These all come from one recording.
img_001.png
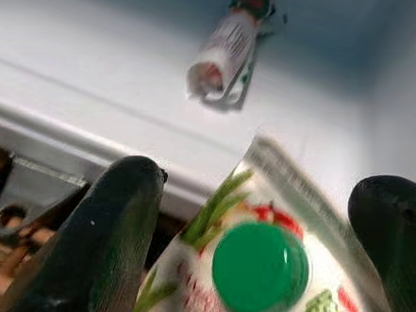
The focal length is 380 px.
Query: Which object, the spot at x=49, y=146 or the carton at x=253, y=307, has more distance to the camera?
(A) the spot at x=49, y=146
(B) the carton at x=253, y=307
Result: (A)
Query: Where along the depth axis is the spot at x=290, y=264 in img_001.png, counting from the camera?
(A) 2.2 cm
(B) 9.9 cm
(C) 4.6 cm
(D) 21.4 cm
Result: (B)
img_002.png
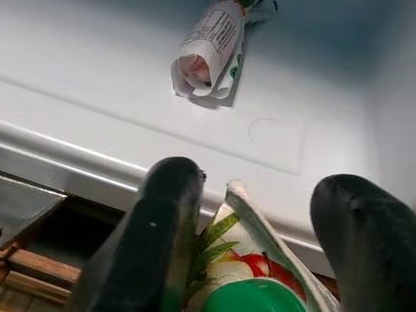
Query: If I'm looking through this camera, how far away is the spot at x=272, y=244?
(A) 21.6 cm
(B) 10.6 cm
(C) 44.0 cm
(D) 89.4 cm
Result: (B)
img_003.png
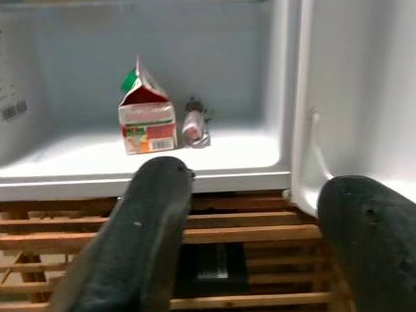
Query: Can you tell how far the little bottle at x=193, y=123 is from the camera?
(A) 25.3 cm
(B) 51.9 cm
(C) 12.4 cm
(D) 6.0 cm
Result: (B)
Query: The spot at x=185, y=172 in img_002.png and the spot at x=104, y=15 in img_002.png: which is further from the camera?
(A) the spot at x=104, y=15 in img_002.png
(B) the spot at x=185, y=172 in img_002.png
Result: (A)
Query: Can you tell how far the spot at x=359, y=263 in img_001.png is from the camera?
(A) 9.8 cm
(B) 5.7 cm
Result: (A)
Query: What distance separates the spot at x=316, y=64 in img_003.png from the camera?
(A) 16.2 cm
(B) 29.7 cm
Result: (B)
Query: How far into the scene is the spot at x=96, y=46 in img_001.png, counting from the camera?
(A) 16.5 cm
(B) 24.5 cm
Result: (B)
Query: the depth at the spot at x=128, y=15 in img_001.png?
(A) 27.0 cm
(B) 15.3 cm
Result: (A)
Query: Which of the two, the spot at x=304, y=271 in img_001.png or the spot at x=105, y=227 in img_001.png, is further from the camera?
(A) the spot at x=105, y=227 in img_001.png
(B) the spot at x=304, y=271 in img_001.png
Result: (B)
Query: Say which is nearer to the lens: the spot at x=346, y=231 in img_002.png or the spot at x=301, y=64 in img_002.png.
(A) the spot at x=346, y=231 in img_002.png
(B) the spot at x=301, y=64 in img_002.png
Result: (A)
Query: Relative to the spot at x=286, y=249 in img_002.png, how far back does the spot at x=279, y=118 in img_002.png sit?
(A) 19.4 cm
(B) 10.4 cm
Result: (B)
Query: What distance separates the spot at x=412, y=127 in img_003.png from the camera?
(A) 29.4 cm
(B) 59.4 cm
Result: (A)
